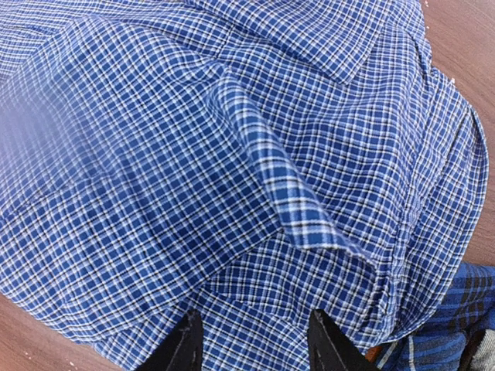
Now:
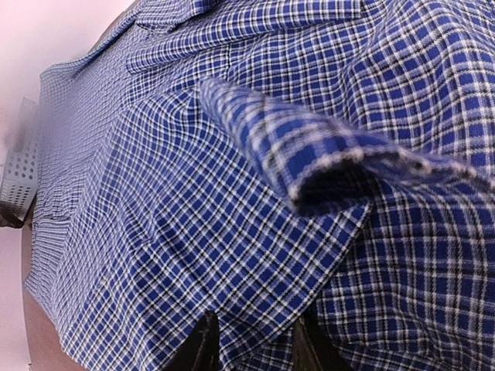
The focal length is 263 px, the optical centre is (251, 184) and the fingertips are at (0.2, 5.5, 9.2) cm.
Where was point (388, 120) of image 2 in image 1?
[321, 173]
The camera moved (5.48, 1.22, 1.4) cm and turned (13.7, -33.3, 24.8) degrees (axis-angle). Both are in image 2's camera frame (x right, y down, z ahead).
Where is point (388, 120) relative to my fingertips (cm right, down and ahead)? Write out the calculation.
Same point in image 1: (321, 173)
Lens distortion: too large to triangulate
Depth by eye ≈ 7.8 cm
Right of the camera ≈ 4.6 cm
Down from the camera ≈ -2.1 cm
Offset = (right, down, depth) − fingertips = (4.6, -2.1, 7.8) − (0.2, 5.5, 9.2) = (4.4, -7.6, -1.4) cm
Would the fingertips close on that exact spot? no
